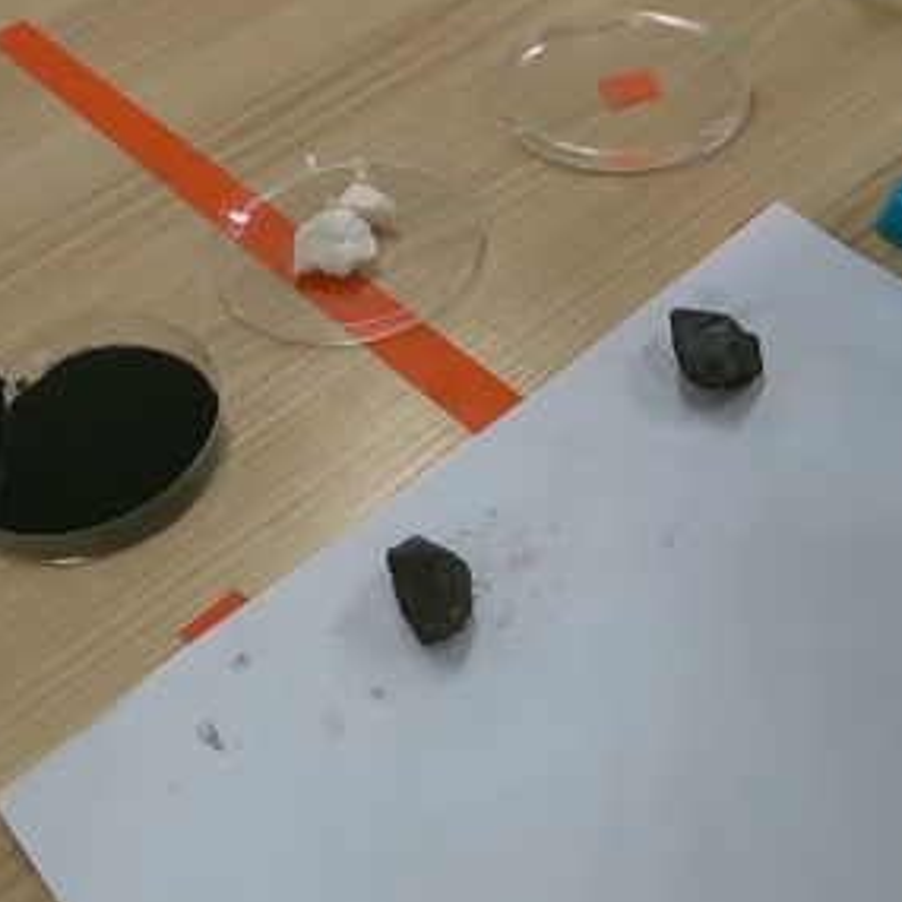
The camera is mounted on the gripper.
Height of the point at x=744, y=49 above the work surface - 0 centimetres.
